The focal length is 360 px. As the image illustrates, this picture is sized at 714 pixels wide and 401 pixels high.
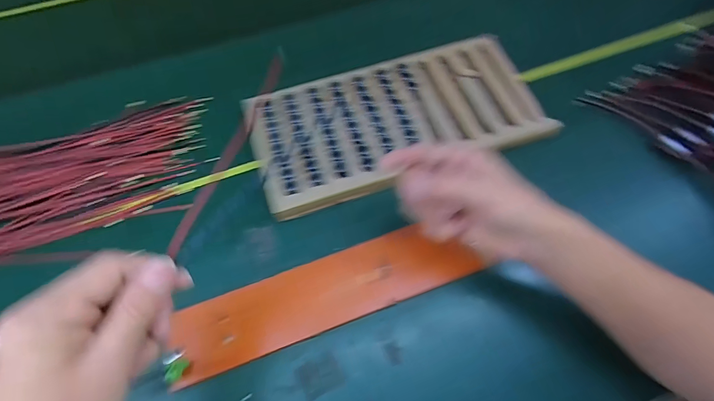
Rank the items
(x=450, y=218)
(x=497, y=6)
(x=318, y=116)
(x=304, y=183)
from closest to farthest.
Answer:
(x=450, y=218), (x=304, y=183), (x=318, y=116), (x=497, y=6)

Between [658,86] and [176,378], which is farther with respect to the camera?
[658,86]

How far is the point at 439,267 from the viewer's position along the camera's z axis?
1.220ft

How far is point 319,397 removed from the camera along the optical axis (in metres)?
0.34

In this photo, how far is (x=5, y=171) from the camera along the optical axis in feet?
1.42

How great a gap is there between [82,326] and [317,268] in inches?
8.71

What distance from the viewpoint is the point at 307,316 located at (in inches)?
14.97

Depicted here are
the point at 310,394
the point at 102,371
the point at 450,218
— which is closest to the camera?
the point at 102,371

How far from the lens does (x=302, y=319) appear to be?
37.9cm

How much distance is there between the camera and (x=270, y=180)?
1.363ft

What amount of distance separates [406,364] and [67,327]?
0.28 metres

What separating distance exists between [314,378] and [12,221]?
1.278 ft

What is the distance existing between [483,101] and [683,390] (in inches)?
13.92

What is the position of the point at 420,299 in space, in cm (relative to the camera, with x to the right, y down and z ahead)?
(6.7, 10.4, 38.1)

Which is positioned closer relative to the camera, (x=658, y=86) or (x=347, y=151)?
(x=347, y=151)

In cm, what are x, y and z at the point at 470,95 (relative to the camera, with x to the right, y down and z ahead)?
(15.1, -13.9, 48.2)

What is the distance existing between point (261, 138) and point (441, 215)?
247mm

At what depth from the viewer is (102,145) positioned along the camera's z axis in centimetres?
46.3

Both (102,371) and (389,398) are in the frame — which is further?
(389,398)

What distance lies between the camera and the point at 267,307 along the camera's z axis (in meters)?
0.38

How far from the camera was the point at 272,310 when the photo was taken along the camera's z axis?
0.38m

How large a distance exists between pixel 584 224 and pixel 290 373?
29.6cm

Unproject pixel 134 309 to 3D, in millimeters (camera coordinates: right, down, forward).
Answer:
(-130, 64, 213)
